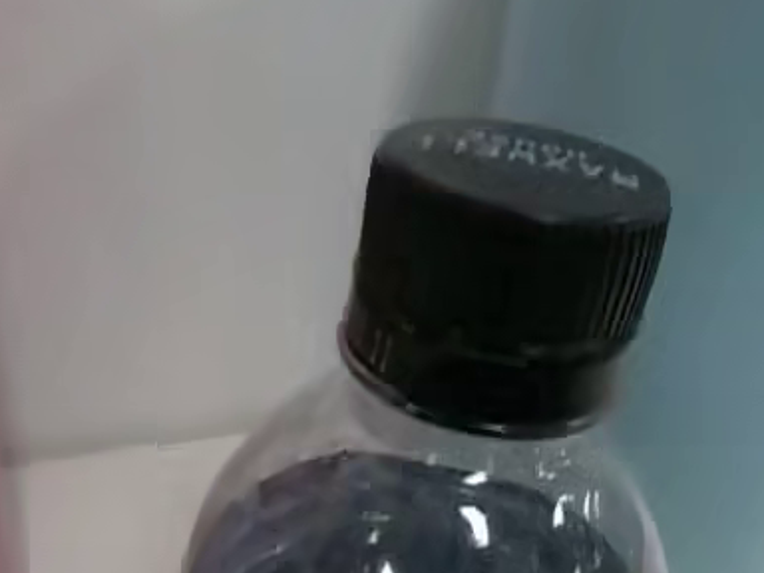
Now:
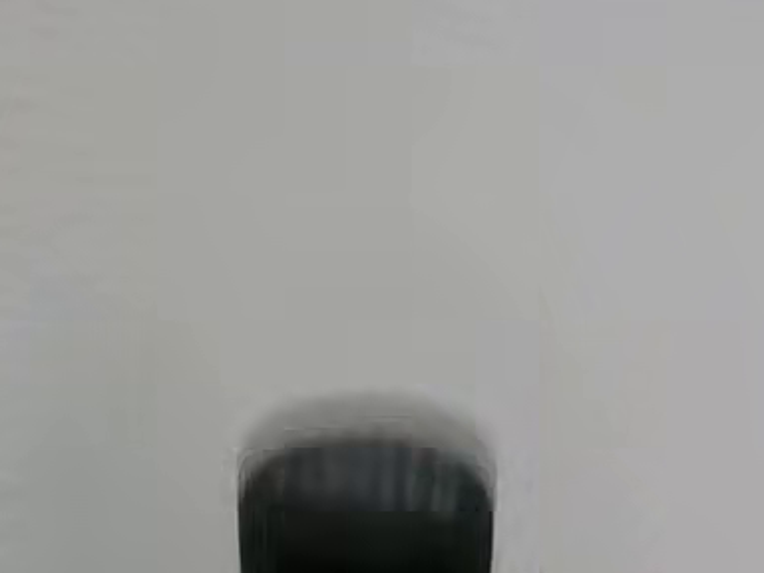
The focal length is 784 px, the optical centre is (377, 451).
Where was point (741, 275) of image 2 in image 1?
out of view
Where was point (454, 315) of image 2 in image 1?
out of view
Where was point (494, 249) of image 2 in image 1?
out of view
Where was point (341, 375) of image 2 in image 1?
out of view
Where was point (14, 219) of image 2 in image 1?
out of view
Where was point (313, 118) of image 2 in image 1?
out of view
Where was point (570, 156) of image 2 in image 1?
out of view
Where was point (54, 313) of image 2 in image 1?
out of view
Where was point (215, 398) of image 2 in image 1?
out of view
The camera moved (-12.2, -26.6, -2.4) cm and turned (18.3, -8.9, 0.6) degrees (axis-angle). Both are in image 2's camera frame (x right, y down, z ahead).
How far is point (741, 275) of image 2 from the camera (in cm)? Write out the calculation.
Match in image 1: out of view, so can't triangulate
Depth by eye: about 20.6 cm
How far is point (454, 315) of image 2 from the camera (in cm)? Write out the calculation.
Match in image 1: out of view, so can't triangulate
Depth by eye: about 19.4 cm
